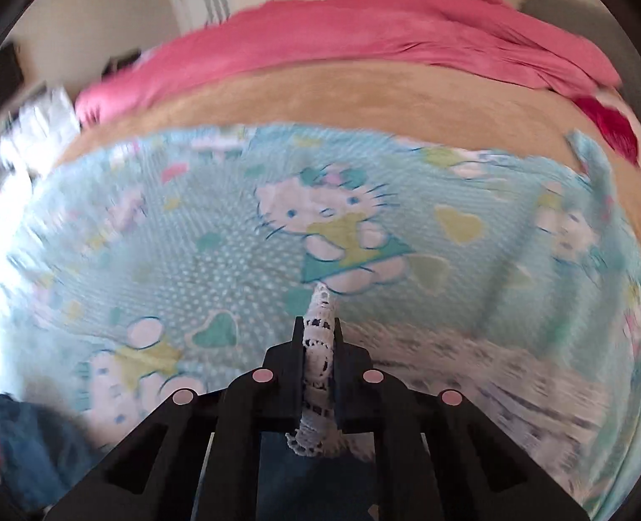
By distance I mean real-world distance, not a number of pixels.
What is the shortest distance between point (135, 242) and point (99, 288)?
57 mm

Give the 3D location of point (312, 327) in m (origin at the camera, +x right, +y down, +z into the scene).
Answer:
(-0.003, 0.028, 0.106)

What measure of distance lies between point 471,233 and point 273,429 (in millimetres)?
166

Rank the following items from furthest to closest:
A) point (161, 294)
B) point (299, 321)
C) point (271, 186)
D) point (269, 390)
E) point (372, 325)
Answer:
point (271, 186) > point (161, 294) > point (372, 325) > point (299, 321) > point (269, 390)

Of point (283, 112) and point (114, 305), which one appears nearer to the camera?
point (114, 305)

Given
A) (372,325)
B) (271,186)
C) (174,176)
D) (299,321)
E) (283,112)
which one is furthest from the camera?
(283,112)

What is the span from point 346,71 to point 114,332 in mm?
481

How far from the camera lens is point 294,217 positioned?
17.9cm

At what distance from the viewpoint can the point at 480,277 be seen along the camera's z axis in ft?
0.457

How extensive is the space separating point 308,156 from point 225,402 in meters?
0.200

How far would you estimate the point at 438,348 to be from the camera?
0.400 ft

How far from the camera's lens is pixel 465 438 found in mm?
48

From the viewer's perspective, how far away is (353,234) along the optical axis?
167 millimetres

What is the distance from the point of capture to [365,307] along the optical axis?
14.0cm

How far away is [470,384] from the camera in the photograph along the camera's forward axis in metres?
0.105

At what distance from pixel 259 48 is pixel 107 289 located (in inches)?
20.20

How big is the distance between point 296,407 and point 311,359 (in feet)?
0.093

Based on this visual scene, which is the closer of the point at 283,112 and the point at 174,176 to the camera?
the point at 174,176

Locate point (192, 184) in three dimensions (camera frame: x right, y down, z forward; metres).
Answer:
(-0.121, -0.072, 0.215)

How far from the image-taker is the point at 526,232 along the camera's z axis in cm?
14.2

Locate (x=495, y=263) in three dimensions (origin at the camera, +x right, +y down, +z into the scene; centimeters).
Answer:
(11.5, 0.2, 14.2)

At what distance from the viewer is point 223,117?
29.5 centimetres

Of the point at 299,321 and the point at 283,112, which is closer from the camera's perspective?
the point at 299,321
